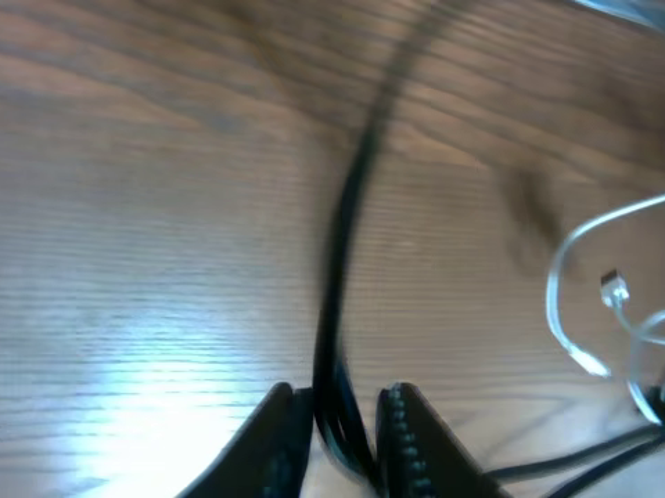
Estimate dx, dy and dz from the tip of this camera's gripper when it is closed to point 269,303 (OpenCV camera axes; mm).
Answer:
(-38, -3, 163)

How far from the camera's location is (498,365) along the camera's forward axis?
334 millimetres

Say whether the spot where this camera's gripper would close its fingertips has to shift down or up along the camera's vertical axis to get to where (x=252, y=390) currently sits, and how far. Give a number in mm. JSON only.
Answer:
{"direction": "down", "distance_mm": 49}

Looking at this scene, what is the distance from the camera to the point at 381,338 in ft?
0.954

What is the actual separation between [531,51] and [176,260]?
258mm

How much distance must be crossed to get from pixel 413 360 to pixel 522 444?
0.143 meters

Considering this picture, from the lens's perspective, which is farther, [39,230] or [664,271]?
[664,271]

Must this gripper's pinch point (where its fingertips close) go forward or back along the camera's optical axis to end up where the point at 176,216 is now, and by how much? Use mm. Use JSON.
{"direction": "forward", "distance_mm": 136}

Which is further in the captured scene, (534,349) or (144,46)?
(534,349)

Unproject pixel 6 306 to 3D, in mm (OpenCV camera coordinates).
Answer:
(-151, 27, 211)

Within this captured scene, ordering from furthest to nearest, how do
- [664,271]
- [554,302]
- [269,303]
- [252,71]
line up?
[664,271] > [554,302] > [269,303] > [252,71]

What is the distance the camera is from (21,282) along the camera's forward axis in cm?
21.2

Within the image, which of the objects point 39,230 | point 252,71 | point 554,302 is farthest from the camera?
point 554,302

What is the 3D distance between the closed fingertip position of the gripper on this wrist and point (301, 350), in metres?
0.179

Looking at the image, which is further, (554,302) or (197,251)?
(554,302)

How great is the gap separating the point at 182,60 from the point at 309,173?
0.085 m

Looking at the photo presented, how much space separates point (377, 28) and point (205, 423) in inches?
9.62

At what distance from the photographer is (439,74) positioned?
270 mm

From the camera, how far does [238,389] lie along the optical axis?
0.261 meters

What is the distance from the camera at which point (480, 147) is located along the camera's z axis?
0.955 feet

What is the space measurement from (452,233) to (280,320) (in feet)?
0.411

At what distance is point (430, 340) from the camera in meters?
0.305

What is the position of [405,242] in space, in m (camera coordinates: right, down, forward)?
(0.046, -0.004, 0.284)

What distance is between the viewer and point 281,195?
0.249 meters

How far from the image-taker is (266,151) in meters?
0.242

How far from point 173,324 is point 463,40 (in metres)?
0.237

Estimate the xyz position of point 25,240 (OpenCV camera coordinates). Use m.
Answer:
(-0.141, -0.004, 0.209)
